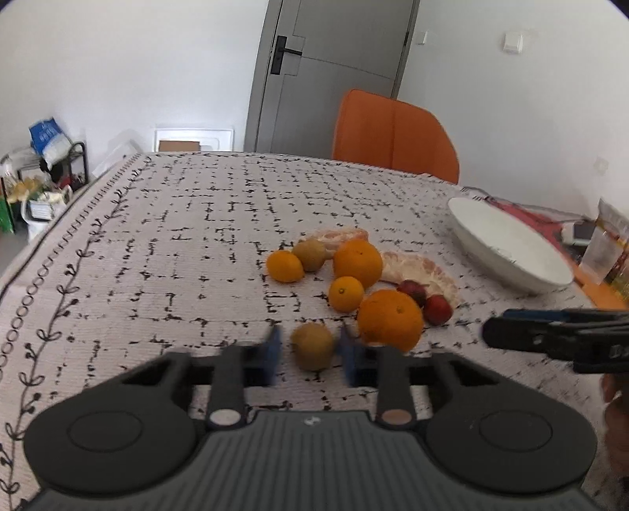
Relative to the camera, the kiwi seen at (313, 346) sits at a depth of 15.2 cm.
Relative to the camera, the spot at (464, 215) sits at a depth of 36.5 cm.
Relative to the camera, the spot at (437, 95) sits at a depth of 124.8 cm.
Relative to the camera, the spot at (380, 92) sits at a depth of 155.9 cm.
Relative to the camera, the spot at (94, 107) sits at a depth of 114.1 cm.
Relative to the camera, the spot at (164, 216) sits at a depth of 25.5 cm.
